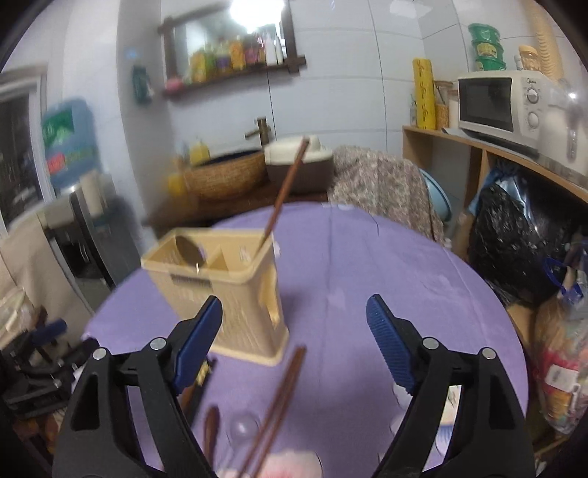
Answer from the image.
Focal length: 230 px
How far does the spot at pixel <223, 372> lie from the point of view of this shot? (in millimetres) 247 millimetres
Please determine whether the single brown chopstick at <283, 191> is closer to the camera than the spoon at <189, 252>. Yes or no? Yes
Tell me how far into the scene the spot at pixel <185, 127> sits, measured from the camera. (in millimetres) 1049 millimetres
Please tell me the depth of the spot at pixel <242, 74> as seen from the camera. (in millimetres) 862 millimetres
Say the depth of the spot at pixel <207, 314>. (in millimetres) 95 millimetres
Depth check: which is nearer the camera, the spot at pixel <242, 102> or the spot at pixel <293, 48>? The spot at pixel <293, 48>
Distance, the spoon at <189, 252> to the single brown chopstick at <283, 191>? (in millimetres) 146 millimetres
please estimate depth for the spot at pixel <323, 379>
(in millimetres) 229 millimetres
